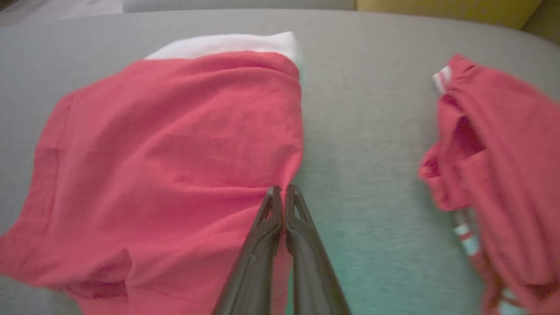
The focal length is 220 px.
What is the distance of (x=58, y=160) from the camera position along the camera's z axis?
12.7 cm

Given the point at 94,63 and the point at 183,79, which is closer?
the point at 183,79

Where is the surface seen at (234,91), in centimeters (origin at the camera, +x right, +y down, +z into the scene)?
(-2.4, -4.4, 11.2)

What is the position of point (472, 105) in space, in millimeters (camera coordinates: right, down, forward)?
(122, -44, 132)

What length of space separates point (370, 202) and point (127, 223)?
146 mm

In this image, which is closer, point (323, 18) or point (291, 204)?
point (291, 204)

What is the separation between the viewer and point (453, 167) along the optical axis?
0.128 metres

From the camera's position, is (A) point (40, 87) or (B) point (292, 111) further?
(A) point (40, 87)

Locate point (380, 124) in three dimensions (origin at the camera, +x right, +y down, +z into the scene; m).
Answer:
(0.082, -0.041, 0.177)

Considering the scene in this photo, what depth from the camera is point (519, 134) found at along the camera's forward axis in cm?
12.6

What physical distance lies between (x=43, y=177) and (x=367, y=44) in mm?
310

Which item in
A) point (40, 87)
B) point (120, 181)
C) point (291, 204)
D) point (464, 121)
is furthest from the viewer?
point (40, 87)

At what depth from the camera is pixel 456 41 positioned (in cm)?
25.3

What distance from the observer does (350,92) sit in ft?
0.643

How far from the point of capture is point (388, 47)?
23.7 centimetres

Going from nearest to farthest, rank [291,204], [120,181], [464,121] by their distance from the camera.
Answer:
[291,204] → [120,181] → [464,121]

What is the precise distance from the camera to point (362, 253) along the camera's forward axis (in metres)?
0.133

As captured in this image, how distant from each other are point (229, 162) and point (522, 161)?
0.156 m

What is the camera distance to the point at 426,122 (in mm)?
177

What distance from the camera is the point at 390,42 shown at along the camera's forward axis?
244 mm

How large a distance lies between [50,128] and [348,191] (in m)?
0.201

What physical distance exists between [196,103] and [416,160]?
0.156 m

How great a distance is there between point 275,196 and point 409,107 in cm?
16.2
